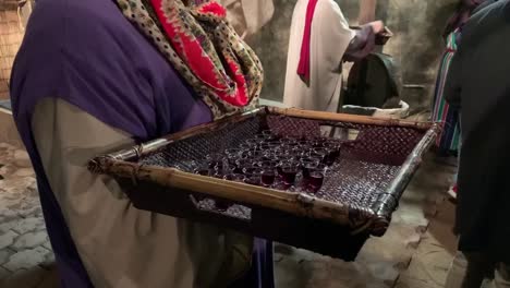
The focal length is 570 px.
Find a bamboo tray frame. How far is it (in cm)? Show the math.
Position in the image: (265, 199)
Edge pixels: (88, 166), (396, 199)
Apparent span = sqrt((396 - 88)**2 + (199 - 166)**2) = 310 px
True span ~ 40.1 cm
Distance = focal length * true span / apparent span = 570 * 40.1 / 310 = 73.7 cm
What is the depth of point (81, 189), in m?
0.86
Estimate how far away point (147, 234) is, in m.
0.92
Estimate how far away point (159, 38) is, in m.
0.91
